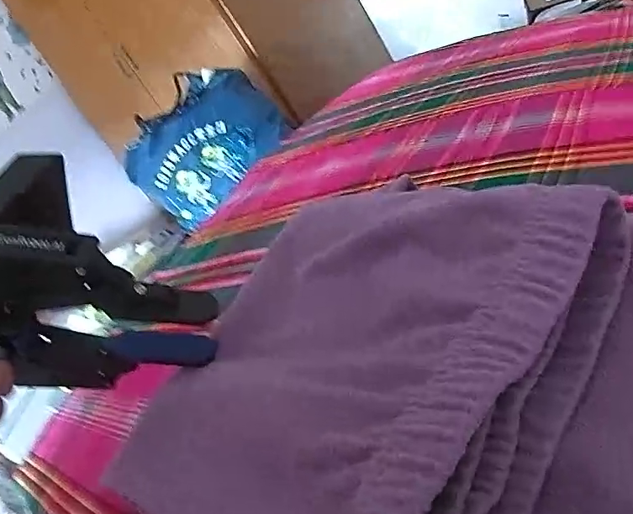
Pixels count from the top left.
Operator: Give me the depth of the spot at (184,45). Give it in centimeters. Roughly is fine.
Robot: Around 152 cm.
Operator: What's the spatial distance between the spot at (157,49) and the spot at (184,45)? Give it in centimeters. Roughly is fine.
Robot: Around 12 cm.
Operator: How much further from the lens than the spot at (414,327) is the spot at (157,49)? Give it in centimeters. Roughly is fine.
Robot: Around 137 cm.
